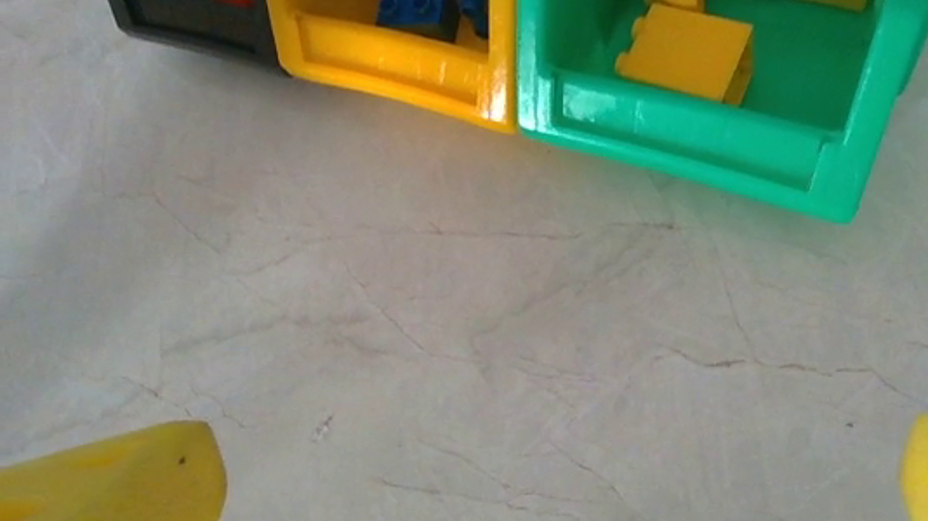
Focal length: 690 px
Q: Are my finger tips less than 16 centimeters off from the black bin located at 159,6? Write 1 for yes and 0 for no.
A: 0
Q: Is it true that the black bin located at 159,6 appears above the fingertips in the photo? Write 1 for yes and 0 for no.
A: 1
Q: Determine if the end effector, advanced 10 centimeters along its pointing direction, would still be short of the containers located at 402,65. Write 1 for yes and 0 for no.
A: 1
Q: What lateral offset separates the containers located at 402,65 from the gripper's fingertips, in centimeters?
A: left: 6.0 centimeters
